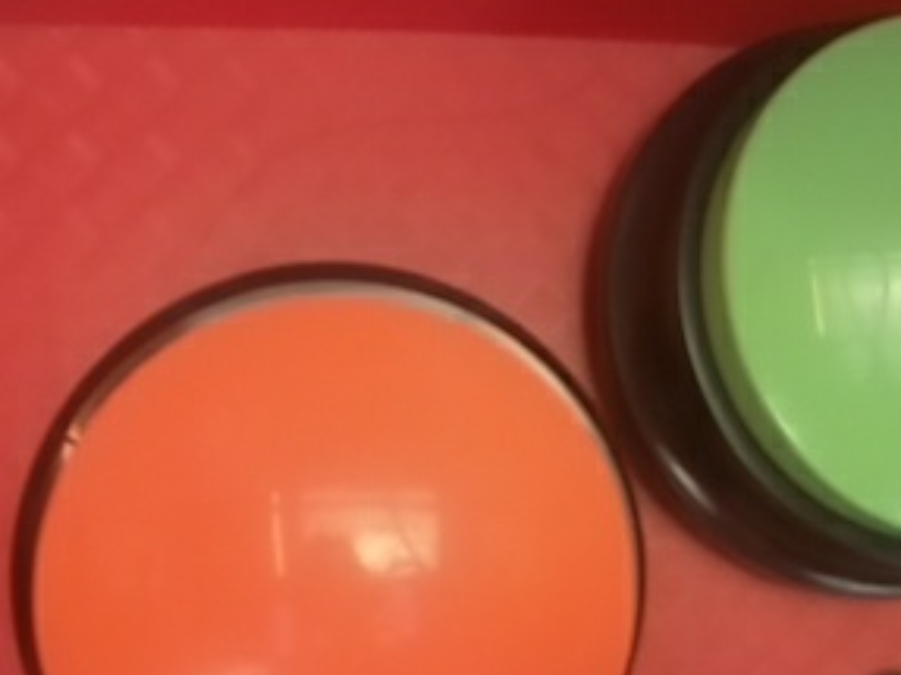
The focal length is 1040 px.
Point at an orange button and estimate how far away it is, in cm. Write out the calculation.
Location: (331, 566)
Edge pixels: (29, 583), (638, 583)
Size in the image = 638 − 29 = 609 px
Actual size ≈ 7.0 cm
Distance from the camera = focal length × actual size ÷ size in the image = 1040 × 7.0 ÷ 609 = 12.0 cm
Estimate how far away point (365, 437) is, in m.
0.120
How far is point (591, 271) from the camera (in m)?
0.157
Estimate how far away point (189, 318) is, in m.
0.122
